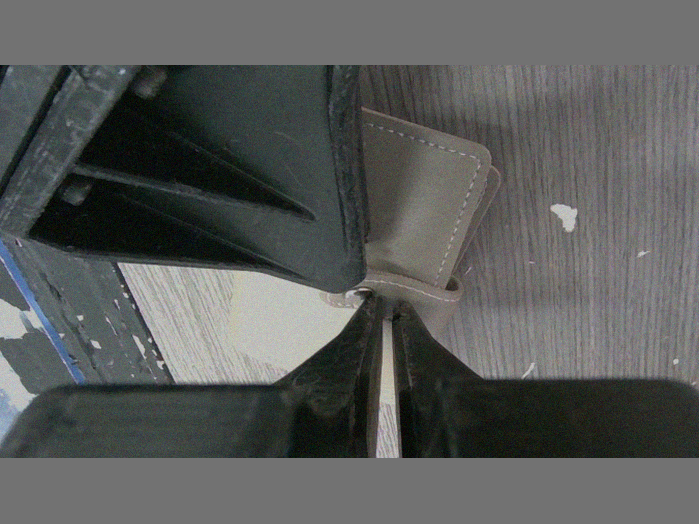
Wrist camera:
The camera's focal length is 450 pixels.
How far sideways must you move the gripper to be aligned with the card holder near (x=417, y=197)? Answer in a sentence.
I'd say 1.0 cm to the right.
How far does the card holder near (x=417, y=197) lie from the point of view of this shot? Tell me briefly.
13.1 cm, roughly.
